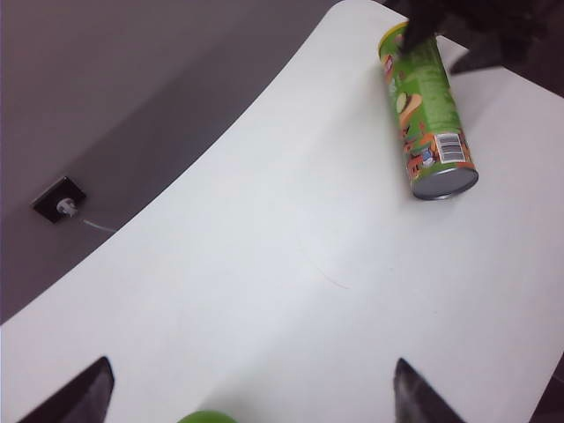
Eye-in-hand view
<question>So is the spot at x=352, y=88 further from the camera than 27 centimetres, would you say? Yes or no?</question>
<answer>yes</answer>
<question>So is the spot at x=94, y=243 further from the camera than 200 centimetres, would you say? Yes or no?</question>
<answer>no</answer>
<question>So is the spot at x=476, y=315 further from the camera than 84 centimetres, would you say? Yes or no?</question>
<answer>no</answer>
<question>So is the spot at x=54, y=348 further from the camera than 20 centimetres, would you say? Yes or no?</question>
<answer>yes</answer>
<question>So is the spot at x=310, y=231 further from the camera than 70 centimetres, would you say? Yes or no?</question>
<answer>no</answer>
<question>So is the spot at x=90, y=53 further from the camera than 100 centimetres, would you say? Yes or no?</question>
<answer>no</answer>
